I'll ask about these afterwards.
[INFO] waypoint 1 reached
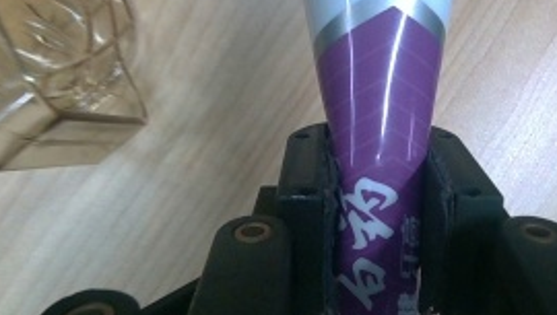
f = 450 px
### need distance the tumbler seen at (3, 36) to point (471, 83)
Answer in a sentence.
Going straight from the tumbler seen at (3, 36) to point (471, 83) covers 152 mm.

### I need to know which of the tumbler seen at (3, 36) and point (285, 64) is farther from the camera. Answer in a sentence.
Comparing how far the tumbler seen at (3, 36) and point (285, 64) are from the camera, the farther is point (285, 64).

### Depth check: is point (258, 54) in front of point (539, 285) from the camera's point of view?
no

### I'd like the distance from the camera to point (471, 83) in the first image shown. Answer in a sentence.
Seen from the camera, point (471, 83) in the first image shown lies at a depth of 170 mm.

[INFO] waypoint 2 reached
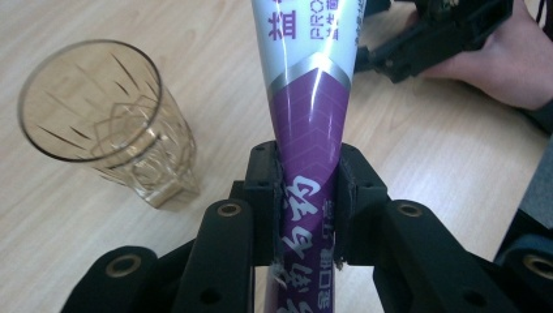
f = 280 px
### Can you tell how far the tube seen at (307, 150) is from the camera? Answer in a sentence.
The camera is separated from the tube seen at (307, 150) by 87 mm.

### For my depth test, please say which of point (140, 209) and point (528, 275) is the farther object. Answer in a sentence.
Of point (140, 209) and point (528, 275), the one sitting further away is point (140, 209).

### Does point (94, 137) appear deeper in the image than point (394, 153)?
no

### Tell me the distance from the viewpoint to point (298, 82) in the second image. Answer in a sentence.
The z-distance from the camera to point (298, 82) in the second image is 84 mm.

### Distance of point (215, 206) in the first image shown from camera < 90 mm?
no

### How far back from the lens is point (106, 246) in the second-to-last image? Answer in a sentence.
The z-distance from the camera to point (106, 246) in the second-to-last image is 177 mm.

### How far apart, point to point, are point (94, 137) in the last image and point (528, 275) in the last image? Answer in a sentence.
The distance from point (94, 137) in the last image to point (528, 275) in the last image is 253 mm.

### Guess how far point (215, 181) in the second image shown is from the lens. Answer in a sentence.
The distance between the lens and point (215, 181) in the second image shown is 246 mm.

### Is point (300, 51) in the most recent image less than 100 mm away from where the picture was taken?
yes

